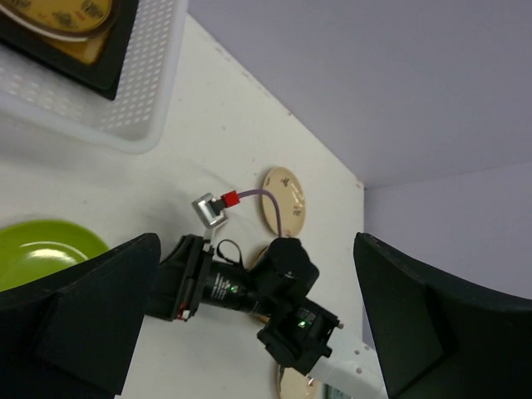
(1) If you pull the green plate near (41, 249) toward the centre of the photo, on which side of it are you, left or right?
Solution: right
(2) To centre the bin near (155, 91) by extending the frame, which side should I extend, right or left?
Solution: left
